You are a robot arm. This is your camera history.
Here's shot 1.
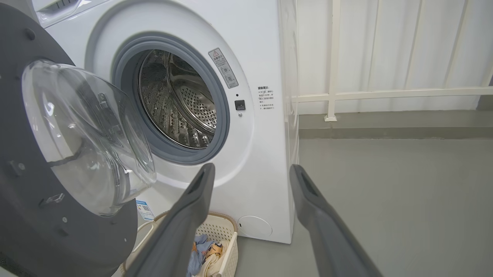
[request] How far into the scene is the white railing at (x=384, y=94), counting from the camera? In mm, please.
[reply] 968 mm
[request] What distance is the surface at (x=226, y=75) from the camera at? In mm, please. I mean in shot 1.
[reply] 378 mm
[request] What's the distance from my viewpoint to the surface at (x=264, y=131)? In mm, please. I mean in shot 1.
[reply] 394 mm
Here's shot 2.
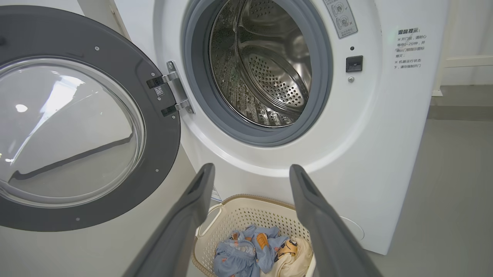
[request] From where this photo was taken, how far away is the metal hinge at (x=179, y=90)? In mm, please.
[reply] 477 mm
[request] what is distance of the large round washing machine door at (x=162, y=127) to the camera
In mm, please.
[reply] 470 mm
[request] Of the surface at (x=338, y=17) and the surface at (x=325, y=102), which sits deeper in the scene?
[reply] the surface at (x=325, y=102)
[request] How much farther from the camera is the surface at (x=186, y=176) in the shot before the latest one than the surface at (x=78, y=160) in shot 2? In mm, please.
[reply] 157 mm
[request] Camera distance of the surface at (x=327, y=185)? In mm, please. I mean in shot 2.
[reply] 387 mm
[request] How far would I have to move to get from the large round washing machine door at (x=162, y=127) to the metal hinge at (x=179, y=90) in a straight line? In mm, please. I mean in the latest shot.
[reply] 103 mm
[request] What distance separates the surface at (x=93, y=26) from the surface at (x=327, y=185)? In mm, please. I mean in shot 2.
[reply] 558 mm
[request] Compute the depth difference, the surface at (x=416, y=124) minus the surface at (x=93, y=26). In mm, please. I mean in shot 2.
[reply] -98 mm
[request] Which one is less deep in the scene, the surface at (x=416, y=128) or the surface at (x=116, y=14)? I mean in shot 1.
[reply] the surface at (x=116, y=14)
